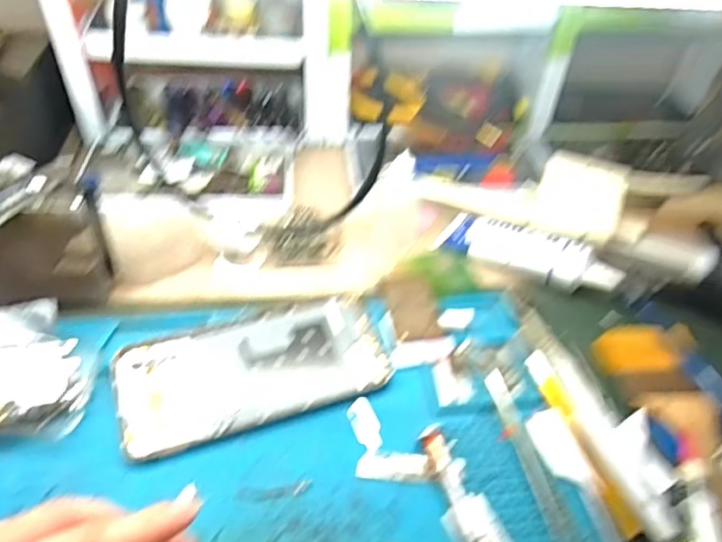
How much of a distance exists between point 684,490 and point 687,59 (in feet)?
1.656

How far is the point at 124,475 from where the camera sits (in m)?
0.311

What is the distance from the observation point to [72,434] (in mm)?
321

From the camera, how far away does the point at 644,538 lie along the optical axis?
11.72 inches

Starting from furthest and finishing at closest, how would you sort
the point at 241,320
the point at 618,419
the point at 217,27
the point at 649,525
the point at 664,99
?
the point at 664,99
the point at 217,27
the point at 241,320
the point at 618,419
the point at 649,525

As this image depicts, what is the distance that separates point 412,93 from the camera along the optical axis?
0.559m

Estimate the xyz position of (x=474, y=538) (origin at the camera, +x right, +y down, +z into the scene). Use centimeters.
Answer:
(5.8, 13.7, 29.3)

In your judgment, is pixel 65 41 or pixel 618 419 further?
pixel 65 41

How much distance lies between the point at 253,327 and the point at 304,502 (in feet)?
0.388

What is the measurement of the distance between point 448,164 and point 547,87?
0.377ft

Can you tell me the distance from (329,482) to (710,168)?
433mm

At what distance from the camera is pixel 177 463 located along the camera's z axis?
1.041 feet

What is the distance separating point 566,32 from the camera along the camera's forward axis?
49.5cm

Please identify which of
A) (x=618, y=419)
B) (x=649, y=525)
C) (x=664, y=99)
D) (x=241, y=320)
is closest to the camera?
(x=649, y=525)

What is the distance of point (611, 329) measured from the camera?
40.4 cm

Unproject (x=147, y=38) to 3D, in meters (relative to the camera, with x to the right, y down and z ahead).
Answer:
(-0.185, -0.201, 0.494)

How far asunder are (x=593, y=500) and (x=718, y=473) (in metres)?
0.074

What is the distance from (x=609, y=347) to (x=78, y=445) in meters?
0.338

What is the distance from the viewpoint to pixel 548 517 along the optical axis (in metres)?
0.306

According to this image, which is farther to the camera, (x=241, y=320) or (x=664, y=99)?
(x=664, y=99)

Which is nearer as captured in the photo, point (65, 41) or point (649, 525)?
point (649, 525)

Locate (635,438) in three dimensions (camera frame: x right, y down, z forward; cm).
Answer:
(16.0, 9.7, 33.3)

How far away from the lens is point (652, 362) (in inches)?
14.75
